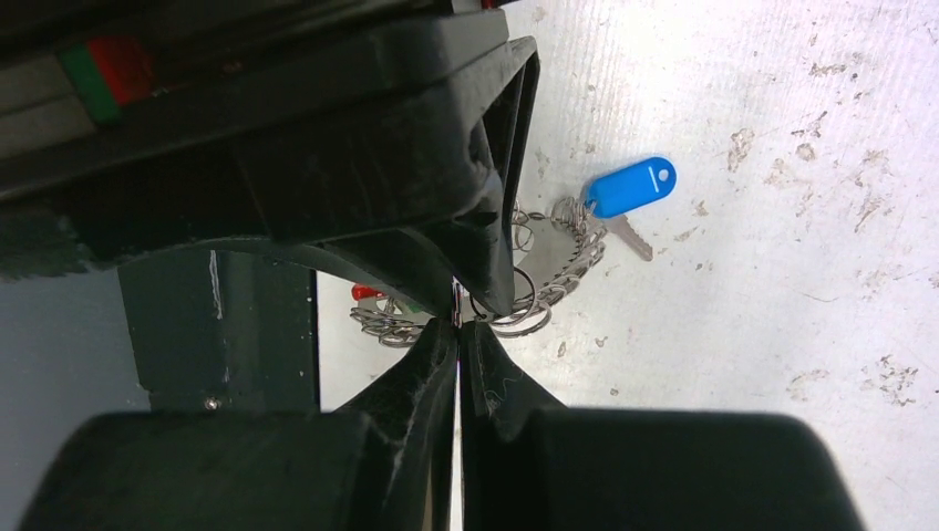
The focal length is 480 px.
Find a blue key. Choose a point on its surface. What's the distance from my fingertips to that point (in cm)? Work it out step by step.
Where the fingertips would meet: at (456, 323), depth ≈ 14.9 cm
Blue key: at (637, 185), depth ≈ 24.9 cm
Ahead = object depth - fingertip depth = 24.9 - 14.9 = 10.0 cm
Right of the fingertips ≈ 9.2 cm
Down from the fingertips ≈ -5.9 cm
Total distance = sqrt(ahead^2 + right^2 + down^2) = sqrt(10.0^2 + 9.2^2 + (-5.9)^2) = 14.8 cm
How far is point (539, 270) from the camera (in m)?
0.274
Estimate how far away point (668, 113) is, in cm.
24.1
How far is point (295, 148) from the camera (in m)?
0.045
